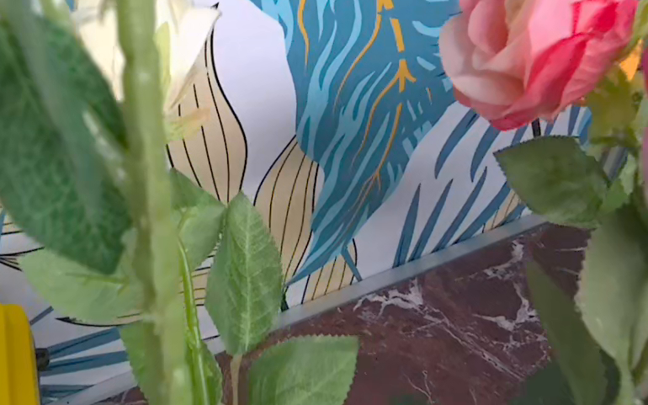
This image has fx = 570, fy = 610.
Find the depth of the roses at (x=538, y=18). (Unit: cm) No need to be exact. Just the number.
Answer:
23
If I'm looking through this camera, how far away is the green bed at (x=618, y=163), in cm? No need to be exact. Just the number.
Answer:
no green bed visible
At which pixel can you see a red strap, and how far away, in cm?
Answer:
not in frame
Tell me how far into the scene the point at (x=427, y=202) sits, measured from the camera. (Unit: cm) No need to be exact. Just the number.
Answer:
77
